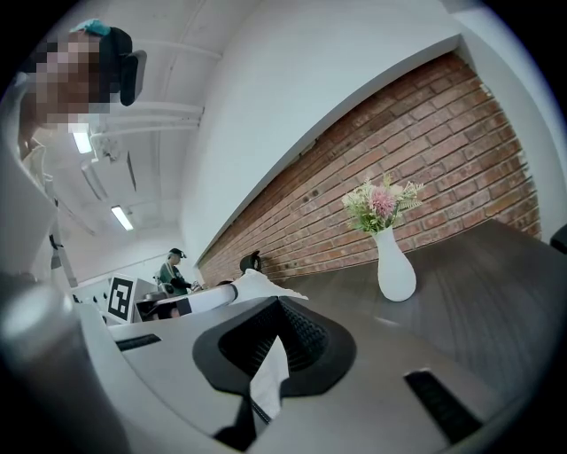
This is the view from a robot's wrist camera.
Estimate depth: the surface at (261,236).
44.8in
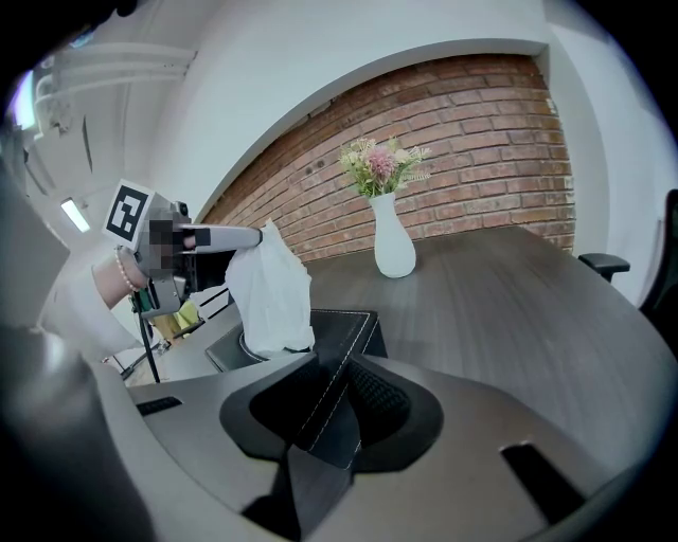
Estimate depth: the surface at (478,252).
13.7in
